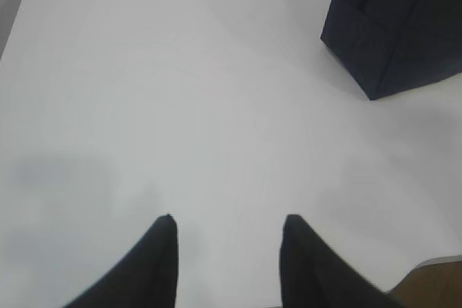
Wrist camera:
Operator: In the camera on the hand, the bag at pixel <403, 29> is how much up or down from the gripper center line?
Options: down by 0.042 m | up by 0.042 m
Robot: up by 0.042 m
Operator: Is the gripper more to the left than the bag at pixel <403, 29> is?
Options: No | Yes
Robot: Yes
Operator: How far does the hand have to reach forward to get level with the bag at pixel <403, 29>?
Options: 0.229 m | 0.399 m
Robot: 0.229 m
